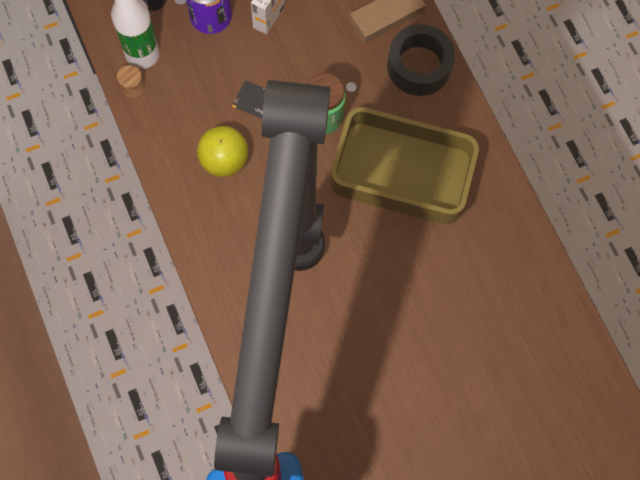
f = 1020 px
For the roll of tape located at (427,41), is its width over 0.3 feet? Yes.
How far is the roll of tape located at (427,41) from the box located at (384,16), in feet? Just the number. 0.3
